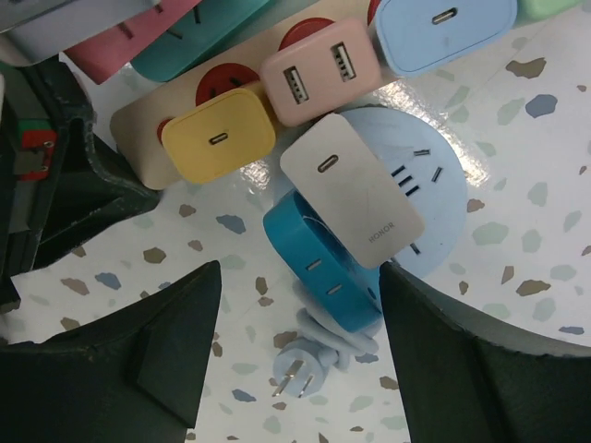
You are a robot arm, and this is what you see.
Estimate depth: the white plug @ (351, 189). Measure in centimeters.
12.9
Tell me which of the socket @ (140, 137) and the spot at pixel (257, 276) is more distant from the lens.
spot at pixel (257, 276)
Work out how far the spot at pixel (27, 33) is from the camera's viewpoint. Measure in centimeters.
8.3
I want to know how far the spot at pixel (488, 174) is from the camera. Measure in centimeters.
20.9
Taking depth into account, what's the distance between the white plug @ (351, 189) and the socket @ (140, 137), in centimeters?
12.0
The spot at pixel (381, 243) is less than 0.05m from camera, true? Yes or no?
no
